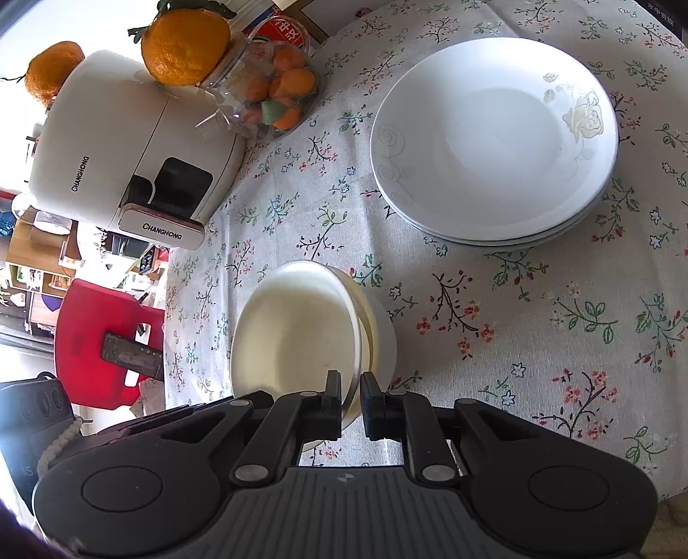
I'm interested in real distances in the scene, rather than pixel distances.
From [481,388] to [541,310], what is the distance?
0.062 meters

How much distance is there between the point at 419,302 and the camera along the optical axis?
0.224 meters

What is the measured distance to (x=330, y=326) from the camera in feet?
0.628

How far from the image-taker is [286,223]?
1.056 ft

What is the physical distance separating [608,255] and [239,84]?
385 mm

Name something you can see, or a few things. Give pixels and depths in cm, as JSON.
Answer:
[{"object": "white Changhong air fryer", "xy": [129, 159], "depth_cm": 29.0}]

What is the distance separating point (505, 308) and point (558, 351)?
0.045m

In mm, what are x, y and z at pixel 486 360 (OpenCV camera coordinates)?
(89, 37, 189)

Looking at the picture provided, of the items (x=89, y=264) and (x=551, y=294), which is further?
(x=89, y=264)

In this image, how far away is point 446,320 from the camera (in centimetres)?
21.0

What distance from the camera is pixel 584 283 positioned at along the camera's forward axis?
15.8cm

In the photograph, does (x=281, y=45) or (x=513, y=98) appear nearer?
(x=513, y=98)

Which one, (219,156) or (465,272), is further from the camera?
(219,156)

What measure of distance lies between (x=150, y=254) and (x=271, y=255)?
1020 millimetres

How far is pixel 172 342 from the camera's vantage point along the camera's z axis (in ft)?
1.476

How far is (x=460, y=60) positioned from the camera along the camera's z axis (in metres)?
0.187

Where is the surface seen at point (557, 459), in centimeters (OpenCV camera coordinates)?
(4.5, 3.4, 5.2)

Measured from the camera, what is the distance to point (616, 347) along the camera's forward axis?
13.9 centimetres
